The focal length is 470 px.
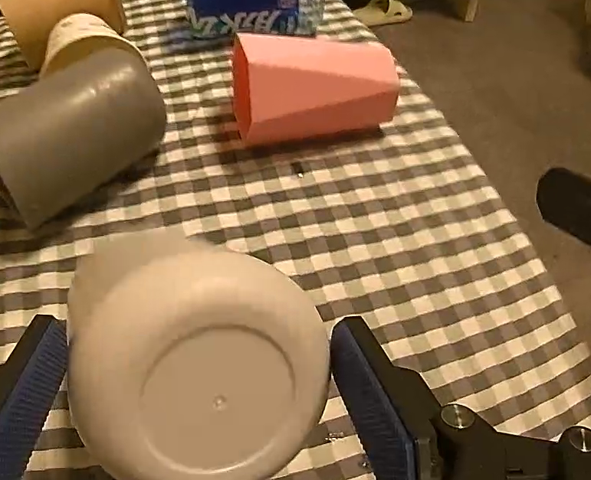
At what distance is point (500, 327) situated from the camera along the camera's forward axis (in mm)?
228

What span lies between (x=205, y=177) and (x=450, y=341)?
16.4cm

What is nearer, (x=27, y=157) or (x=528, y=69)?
(x=27, y=157)

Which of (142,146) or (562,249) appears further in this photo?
(562,249)

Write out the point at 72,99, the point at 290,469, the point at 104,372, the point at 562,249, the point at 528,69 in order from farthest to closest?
the point at 528,69 > the point at 562,249 > the point at 72,99 > the point at 290,469 > the point at 104,372

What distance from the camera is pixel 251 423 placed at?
100 millimetres

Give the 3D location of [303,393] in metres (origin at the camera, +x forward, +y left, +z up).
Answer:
(0.106, -0.003, -0.036)

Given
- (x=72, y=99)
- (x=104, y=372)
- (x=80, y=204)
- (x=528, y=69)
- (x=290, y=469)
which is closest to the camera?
(x=104, y=372)

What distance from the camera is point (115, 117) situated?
0.231 metres

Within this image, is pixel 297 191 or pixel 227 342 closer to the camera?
pixel 227 342

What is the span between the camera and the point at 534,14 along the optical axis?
1.616 metres

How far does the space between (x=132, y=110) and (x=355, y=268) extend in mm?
145

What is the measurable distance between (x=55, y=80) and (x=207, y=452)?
21.3 centimetres

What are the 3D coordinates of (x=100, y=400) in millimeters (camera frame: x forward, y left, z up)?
(93, 41, -36)

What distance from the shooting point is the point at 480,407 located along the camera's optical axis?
201mm

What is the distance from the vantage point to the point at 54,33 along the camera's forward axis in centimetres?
28.3

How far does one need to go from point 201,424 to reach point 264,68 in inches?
7.86

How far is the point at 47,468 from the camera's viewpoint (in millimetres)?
167

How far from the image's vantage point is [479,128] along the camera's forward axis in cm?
112.9

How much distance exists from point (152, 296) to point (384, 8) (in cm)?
156.1

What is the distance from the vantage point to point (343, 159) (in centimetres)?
28.9

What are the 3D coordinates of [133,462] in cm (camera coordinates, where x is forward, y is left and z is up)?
(9.2, 3.3, -5.0)

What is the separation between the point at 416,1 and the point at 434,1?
8.6 cm
